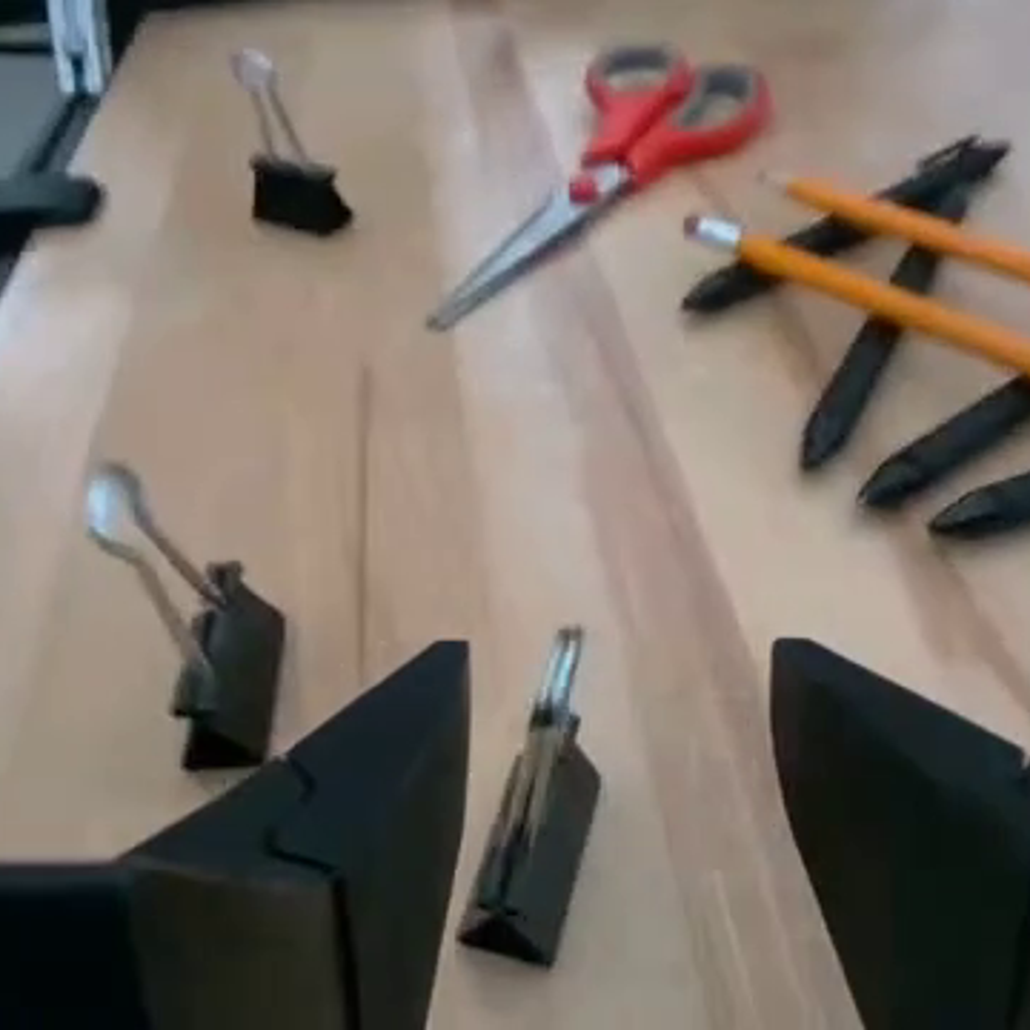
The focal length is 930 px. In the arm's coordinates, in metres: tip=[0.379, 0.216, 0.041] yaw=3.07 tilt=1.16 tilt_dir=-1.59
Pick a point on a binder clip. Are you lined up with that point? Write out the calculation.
Binder clip: pixel (513, 916)
Spot straight below the gripper: (630, 873)
Offset right in the image ≈ -0.016 m
Offset up in the image ≈ -0.011 m
Image right, in the arm's axes = (cos(yaw), sin(yaw)) = (cos(3.07), sin(3.07)) = (-0.997, 0.072)
Image up, in the arm's axes = (-sin(yaw), cos(yaw)) = (-0.072, -0.997)
Move = offset right · image right + offset up · image up = -0.016 · (-0.997, 0.072) + (-0.011) · (-0.072, -0.997) = (0.017, 0.010) m
New position = tip + move = (0.379, 0.216) + (0.017, 0.010) = (0.396, 0.226) m
Length of the move = √(0.017² + 0.010²) = 0.01972 m
Lined up (within 0.02 m)? 0.01972 < 0.02, so yes
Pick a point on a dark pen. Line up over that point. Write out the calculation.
Dark pen: pixel (985, 424)
Spot straight below the gripper: (630, 873)
Offset right in the image ≈ 0.086 m
Offset up in the image ≈ 0.097 m
Image right, in the arm's axes = (cos(yaw), sin(yaw)) = (cos(3.07), sin(3.07)) = (-0.997, 0.072)
Image up, in the arm's axes = (-sin(yaw), cos(yaw)) = (-0.072, -0.997)
Move = offset right · image right + offset up · image up = 0.086 · (-0.997, 0.072) + 0.097 · (-0.072, -0.997) = (-0.093, -0.091) m
New position = tip + move = (0.379, 0.216) + (-0.093, -0.091) = (0.286, 0.125) m
Length of the move = √((-0.093)² + (-0.091)²) = 0.130 m
Lined up before moving (within 0.02 m)? 0.130 ≥ 0.02, so no
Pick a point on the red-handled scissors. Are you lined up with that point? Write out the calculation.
Red-handled scissors: pixel (679, 113)
Spot straight below the gripper: (630, 873)
Offset right in the image ≈ 0.038 m
Offset up in the image ≈ 0.272 m
Image right, in the arm's axes = (cos(yaw), sin(yaw)) = (cos(3.07), sin(3.07)) = (-0.997, 0.072)
Image up, in the arm's axes = (-sin(yaw), cos(yaw)) = (-0.072, -0.997)
Move = offset right · image right + offset up · image up = 0.038 · (-0.997, 0.072) + 0.272 · (-0.072, -0.997) = (-0.057, -0.268) m
New position = tip + move = (0.379, 0.216) + (-0.057, -0.268) = (0.322, -0.052) m
Length of the move = √((-0.057)² + (-0.268)²) = 0.274 m
Lined up (within 0.02 m)? 0.274 ≥ 0.02, so no
